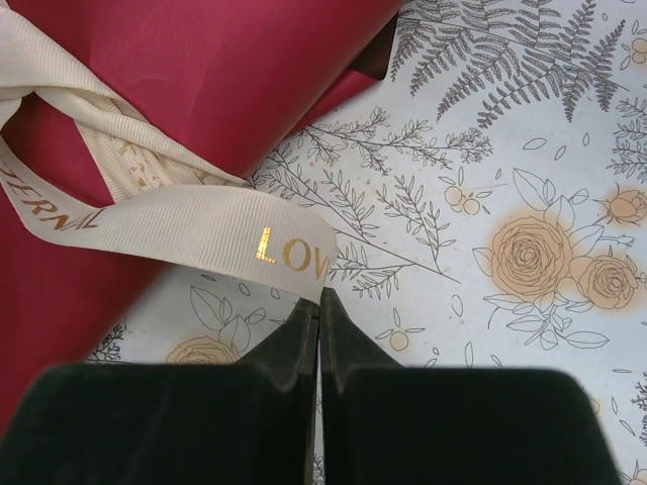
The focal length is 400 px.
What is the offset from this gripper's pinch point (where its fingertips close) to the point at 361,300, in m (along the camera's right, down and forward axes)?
(0.020, 0.007, 0.046)

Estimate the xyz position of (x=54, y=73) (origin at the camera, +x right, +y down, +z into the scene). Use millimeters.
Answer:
(-85, -55, 124)

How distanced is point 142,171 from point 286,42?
0.07 m

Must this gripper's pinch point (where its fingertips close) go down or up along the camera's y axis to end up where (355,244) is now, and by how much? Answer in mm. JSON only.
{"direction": "up", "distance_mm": 21}

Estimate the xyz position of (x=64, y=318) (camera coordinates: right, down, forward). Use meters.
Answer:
(-0.106, 0.029, 0.160)

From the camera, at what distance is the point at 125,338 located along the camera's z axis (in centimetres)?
19.5

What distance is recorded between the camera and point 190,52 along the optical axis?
13.6 cm

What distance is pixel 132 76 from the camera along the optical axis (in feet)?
0.44

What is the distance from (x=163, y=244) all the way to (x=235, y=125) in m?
0.06

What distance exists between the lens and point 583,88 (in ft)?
0.66

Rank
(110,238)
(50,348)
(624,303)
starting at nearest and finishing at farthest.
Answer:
1. (110,238)
2. (50,348)
3. (624,303)

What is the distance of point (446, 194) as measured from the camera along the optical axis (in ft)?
0.65

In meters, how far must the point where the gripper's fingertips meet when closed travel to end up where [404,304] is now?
0.06

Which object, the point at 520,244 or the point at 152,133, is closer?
the point at 152,133

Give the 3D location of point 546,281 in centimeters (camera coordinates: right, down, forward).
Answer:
(11.0, 1.7, 19.5)

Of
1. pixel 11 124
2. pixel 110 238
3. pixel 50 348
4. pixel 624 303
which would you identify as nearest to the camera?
pixel 110 238

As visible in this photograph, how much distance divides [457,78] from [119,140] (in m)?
0.16

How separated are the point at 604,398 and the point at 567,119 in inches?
5.48

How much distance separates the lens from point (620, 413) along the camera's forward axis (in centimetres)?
19.0

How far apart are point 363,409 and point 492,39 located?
225 mm

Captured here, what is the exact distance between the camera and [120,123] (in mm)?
133

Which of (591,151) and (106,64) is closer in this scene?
(106,64)

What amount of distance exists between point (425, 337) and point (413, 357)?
0.035 feet

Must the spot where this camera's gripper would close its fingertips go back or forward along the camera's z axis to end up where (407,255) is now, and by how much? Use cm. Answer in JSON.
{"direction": "forward", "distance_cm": 4.7}

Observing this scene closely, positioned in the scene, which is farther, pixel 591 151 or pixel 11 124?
pixel 591 151

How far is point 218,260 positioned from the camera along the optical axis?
4.44 inches

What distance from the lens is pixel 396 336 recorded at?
19.3 cm
